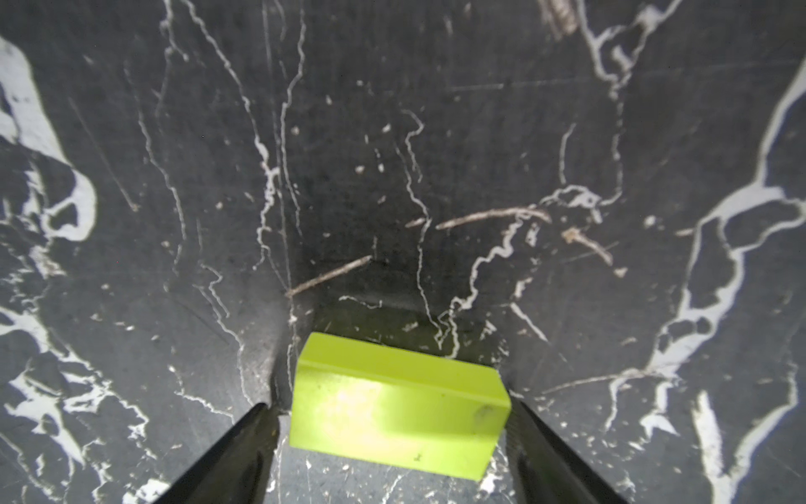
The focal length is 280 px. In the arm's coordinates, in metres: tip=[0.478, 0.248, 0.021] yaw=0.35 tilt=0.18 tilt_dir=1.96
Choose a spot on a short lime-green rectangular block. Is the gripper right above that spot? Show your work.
Short lime-green rectangular block: at (397, 418)
Spot straight below the gripper: (394, 416)
Gap right in the image ≈ 0.001 m
Gap up in the image ≈ 0.012 m
Image right, in the arm's axes = (cos(yaw), sin(yaw)) = (cos(0.35), sin(0.35)) = (0.939, 0.343)
Image up, in the arm's axes = (-sin(yaw), cos(yaw)) = (-0.343, 0.939)
Move = gap right · image right + gap up · image up = 0.001 · (0.939, 0.343) + 0.012 · (-0.343, 0.939) = (-0.003, 0.012) m
Goal = tip + move = (0.478, 0.248) + (-0.003, 0.012) = (0.475, 0.260) m
Length of the move = √((-0.003)² + 0.012²) = 0.012 m
Lined up (within 0.02 m)? 0.012 < 0.02, so yes
